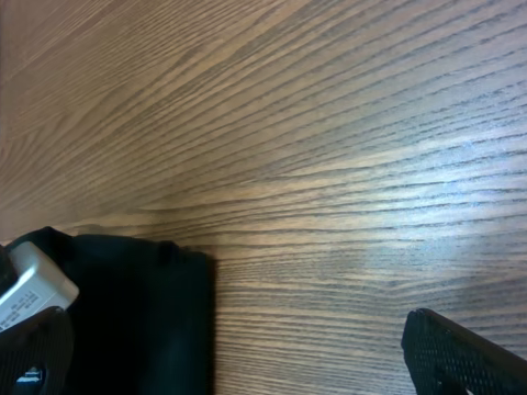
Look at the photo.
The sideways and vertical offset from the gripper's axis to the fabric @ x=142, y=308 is 6.9 cm left and 10.9 cm down.
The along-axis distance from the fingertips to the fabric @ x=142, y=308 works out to 12.7 cm.
